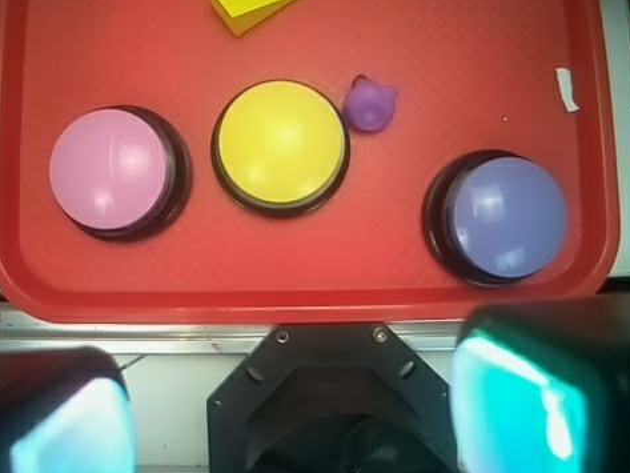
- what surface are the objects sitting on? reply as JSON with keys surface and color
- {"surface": "tray", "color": "red"}
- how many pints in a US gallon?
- 8 US pints
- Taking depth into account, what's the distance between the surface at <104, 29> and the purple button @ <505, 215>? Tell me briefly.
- About 28.0cm apart.
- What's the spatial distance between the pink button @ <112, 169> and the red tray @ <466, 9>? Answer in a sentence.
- They're about 25.2cm apart.
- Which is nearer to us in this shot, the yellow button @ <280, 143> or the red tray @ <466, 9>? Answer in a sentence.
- That would be the yellow button.
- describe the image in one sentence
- A red tray seen from above holds pink, yellow and bluish-purple dome buttons with dark bases, a small purple toy-like object, part of a yellow block and a white scrap, with dark gripper parts at the bottom.
